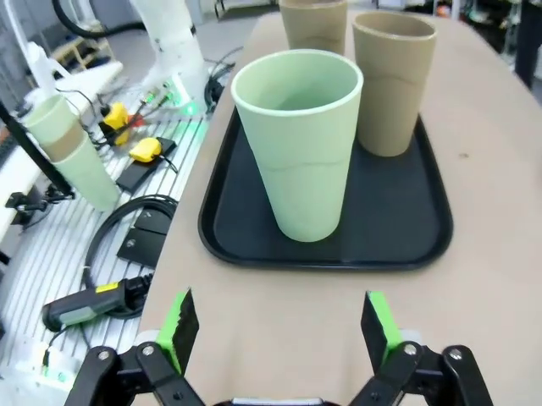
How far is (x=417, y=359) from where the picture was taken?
0.084m

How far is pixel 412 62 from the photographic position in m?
0.235

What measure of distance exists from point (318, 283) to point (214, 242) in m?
0.113

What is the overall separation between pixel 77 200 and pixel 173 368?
666mm

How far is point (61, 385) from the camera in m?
0.311

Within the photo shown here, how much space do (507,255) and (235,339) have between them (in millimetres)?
288

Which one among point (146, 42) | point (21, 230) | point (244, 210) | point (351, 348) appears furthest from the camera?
point (146, 42)

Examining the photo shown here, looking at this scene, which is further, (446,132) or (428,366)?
(446,132)

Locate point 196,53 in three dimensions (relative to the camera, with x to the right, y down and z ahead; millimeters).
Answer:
(-185, -386, 656)

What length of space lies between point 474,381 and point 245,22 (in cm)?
370.0

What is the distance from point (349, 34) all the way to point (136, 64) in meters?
3.012

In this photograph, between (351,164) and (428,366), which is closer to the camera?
(428,366)

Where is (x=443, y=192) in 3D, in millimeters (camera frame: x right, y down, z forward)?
(182, -22, 292)

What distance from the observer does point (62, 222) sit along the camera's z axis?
56.9 centimetres

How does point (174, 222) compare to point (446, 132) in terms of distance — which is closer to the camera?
point (174, 222)

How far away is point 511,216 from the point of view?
0.911 ft

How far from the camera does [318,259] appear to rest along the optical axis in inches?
11.16

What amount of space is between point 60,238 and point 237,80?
571 mm

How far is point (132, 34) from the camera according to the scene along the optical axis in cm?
362.8

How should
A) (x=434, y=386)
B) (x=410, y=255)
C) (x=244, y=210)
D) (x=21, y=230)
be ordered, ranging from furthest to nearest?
(x=21, y=230), (x=244, y=210), (x=410, y=255), (x=434, y=386)

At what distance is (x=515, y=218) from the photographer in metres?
0.275

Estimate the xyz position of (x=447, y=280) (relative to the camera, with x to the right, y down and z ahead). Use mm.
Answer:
(165, 64, 253)

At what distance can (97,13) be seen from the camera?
345.1 centimetres
